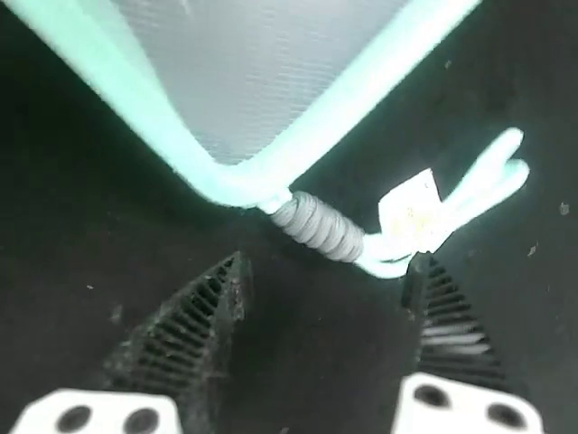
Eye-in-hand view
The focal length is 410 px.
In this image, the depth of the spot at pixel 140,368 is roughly 8.6 centimetres.
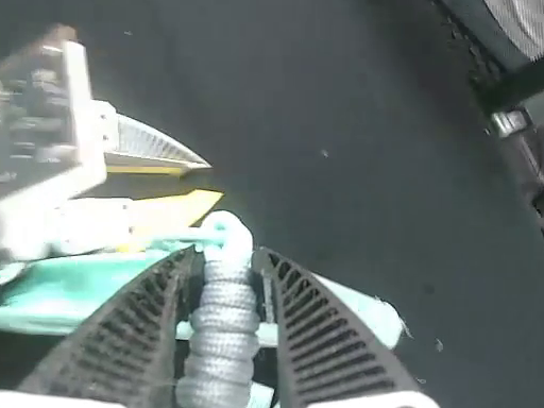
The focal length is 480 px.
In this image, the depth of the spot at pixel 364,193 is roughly 42.6 centimetres.
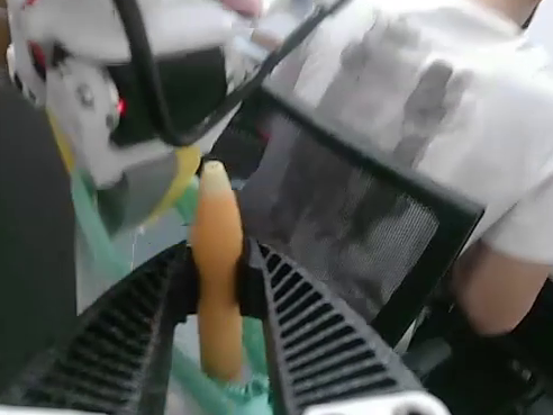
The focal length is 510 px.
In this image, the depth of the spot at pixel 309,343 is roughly 9.6 centimetres.
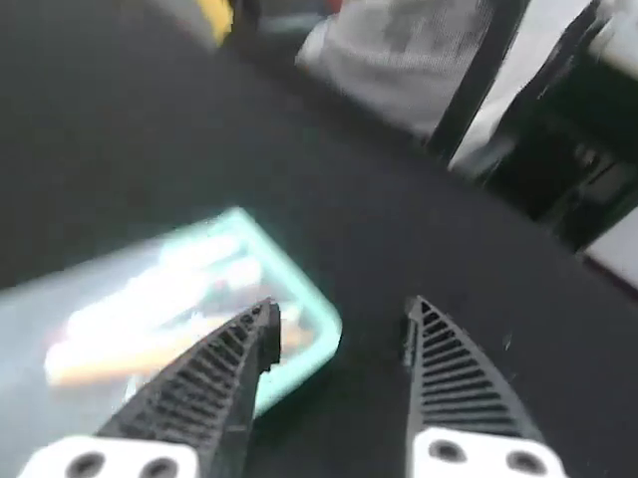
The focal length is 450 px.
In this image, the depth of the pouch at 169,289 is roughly 27.9 centimetres.
